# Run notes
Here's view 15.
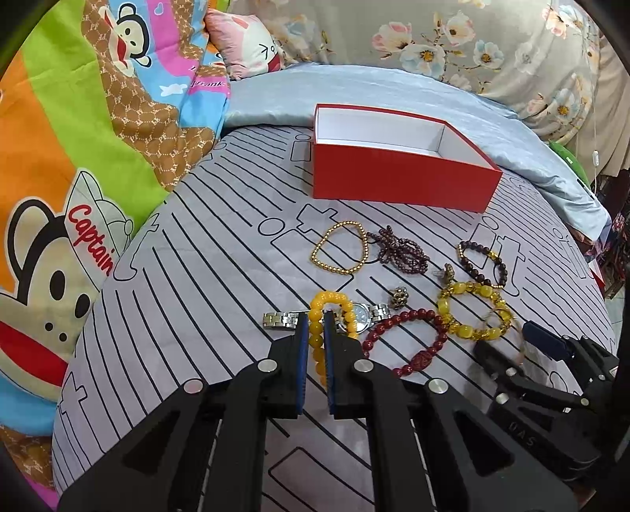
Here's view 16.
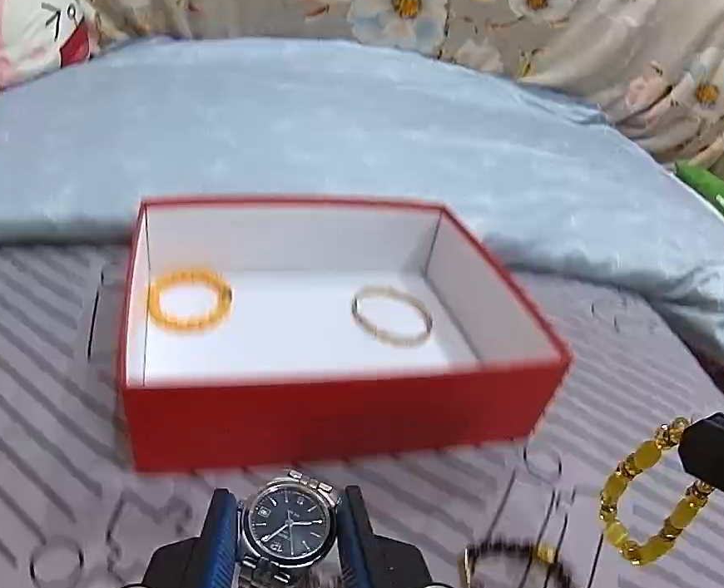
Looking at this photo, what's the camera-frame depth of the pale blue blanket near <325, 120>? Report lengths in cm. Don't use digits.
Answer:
sixty-five centimetres
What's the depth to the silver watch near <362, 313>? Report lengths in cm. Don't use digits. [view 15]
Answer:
seventeen centimetres
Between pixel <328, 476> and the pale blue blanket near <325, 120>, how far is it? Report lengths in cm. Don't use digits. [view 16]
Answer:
fifty-one centimetres
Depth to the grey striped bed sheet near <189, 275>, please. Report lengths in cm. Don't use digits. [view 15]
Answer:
nineteen centimetres
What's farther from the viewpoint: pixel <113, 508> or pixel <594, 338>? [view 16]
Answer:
pixel <594, 338>
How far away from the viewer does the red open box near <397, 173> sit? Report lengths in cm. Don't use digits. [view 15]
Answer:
twenty-three centimetres
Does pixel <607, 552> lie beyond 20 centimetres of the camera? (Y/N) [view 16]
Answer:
Y
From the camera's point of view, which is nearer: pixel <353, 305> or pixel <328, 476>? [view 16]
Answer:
pixel <328, 476>
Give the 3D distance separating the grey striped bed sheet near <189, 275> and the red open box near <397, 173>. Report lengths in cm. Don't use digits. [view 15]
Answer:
twenty-two centimetres
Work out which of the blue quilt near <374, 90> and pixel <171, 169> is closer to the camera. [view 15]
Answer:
pixel <171, 169>
